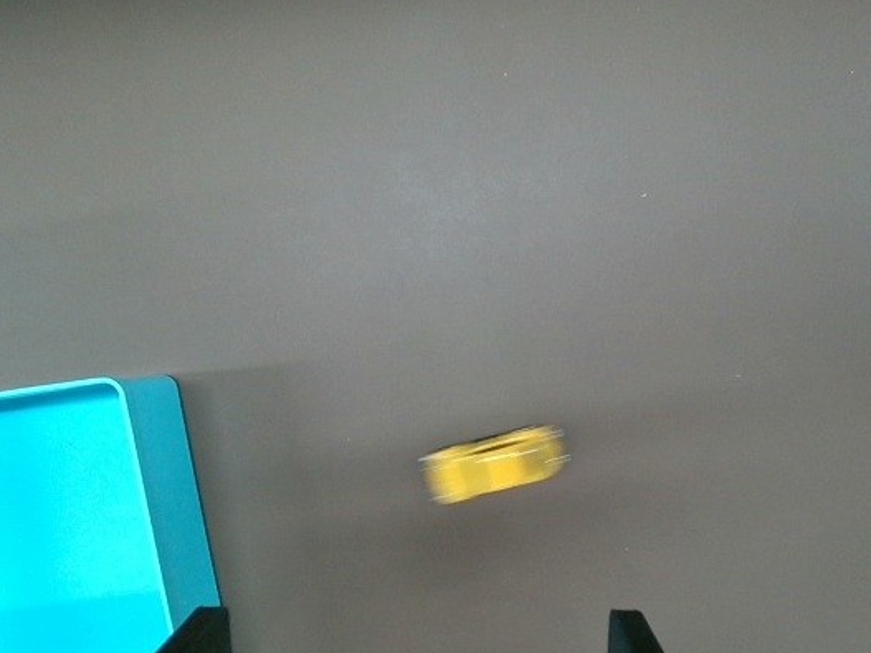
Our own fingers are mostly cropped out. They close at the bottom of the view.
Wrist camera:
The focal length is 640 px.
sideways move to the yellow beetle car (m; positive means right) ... 0.063
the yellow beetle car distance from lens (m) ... 0.541
